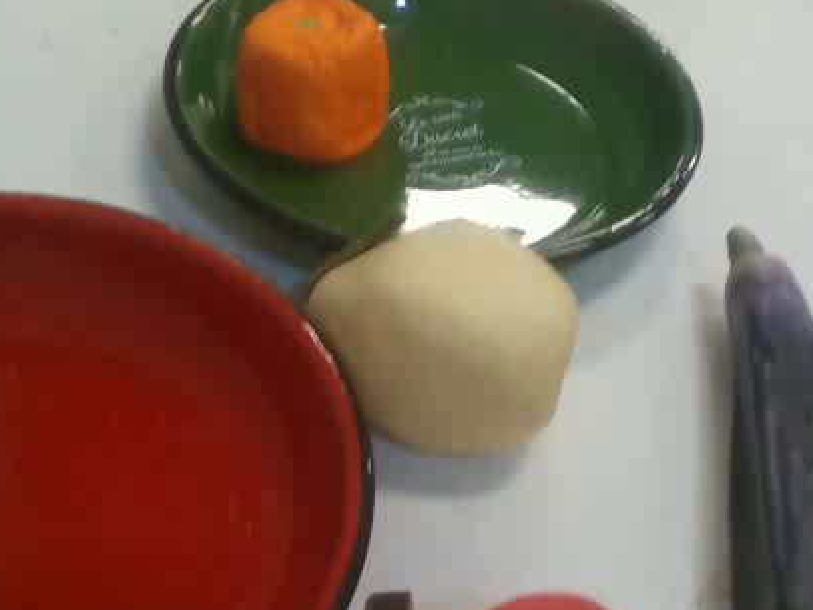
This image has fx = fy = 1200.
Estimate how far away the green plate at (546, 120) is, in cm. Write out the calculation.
True size ≈ 22.6 cm
Edge pixels: (164, 84), (699, 112)
Size in the image = √((699 - 164)² + (112 - 84)²) = 536 px
Depth = focal length · true size / size in the image = 1200 · 22.6 / 536 = 50.6 cm
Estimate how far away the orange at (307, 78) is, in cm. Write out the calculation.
True size ≈ 6.1 cm
Edge pixels: (238, 78), (387, 78)
Size in the image = 387 - 238 = 149 px
Depth = focal length · true size / size in the image = 1200 · 6.1 / 149 = 49.1 cm
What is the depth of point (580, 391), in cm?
43.9
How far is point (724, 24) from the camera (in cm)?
62.5
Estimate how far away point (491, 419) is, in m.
0.378
